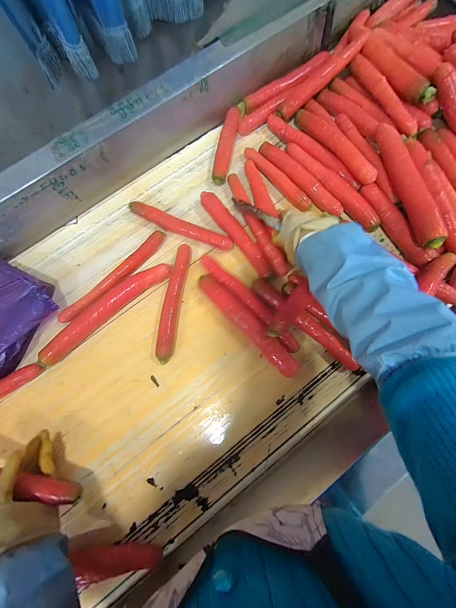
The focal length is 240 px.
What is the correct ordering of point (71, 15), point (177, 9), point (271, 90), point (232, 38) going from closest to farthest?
1. point (232, 38)
2. point (271, 90)
3. point (71, 15)
4. point (177, 9)

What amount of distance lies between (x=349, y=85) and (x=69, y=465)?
101.9 centimetres

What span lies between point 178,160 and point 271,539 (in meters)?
0.688

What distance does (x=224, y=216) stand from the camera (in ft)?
1.697

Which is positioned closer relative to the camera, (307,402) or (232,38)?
(307,402)

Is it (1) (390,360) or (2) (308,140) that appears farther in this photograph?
(2) (308,140)

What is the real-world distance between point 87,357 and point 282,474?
1.416ft

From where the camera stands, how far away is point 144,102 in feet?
1.586

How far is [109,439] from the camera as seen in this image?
45.8 centimetres

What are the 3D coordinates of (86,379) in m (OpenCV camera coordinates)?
(-0.285, 0.152, 0.484)

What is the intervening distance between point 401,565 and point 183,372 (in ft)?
1.279

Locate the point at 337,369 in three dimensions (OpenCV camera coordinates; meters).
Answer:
(0.211, 0.126, 0.460)

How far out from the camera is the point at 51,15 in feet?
2.572

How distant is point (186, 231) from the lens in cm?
52.3

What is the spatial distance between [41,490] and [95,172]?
1.967 ft

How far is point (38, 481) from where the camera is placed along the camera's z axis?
0.408 m

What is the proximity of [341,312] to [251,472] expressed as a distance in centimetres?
32.7

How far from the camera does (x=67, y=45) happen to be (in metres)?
0.848

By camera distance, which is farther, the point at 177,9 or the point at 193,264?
the point at 177,9

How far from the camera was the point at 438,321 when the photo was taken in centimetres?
24.0

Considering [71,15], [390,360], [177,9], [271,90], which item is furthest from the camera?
[177,9]

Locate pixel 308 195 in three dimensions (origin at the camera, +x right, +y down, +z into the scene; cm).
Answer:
(17.6, -23.6, 52.1)

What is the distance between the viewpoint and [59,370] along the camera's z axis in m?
0.488
